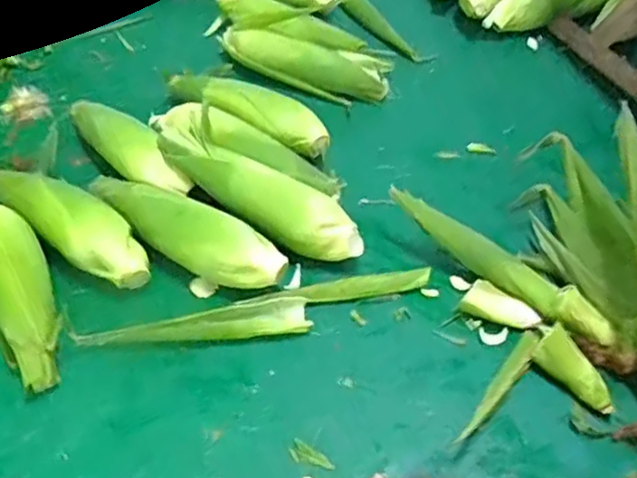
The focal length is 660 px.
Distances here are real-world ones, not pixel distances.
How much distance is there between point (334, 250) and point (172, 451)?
24.1cm

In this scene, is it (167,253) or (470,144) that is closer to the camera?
(167,253)

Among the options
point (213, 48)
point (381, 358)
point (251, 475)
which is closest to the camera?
point (251, 475)

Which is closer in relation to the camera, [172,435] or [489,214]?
[172,435]

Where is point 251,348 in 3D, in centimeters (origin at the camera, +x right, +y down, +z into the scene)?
(-6.2, 10.2, 62.0)

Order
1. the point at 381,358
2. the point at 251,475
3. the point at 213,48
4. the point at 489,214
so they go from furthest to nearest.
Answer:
1. the point at 213,48
2. the point at 489,214
3. the point at 381,358
4. the point at 251,475

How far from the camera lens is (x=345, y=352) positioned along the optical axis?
0.619 m

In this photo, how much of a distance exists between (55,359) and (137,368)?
0.074 m

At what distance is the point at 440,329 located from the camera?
24.86 inches

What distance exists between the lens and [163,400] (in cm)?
59.3

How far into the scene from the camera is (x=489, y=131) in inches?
33.17

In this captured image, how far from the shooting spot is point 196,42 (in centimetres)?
100.6

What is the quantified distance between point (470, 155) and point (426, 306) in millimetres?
248

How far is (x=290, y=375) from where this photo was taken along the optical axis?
60.0cm

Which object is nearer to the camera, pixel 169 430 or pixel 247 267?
pixel 169 430

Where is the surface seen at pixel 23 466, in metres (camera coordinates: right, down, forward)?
(-0.243, 0.187, 0.545)

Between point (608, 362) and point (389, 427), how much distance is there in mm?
209

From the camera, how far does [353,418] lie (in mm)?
573

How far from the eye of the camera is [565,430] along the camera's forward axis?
564 mm

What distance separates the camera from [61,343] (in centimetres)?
62.7

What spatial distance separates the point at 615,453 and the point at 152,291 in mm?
448

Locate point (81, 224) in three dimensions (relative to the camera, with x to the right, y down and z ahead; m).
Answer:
(-0.236, -0.015, 0.661)

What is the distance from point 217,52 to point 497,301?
0.587 meters
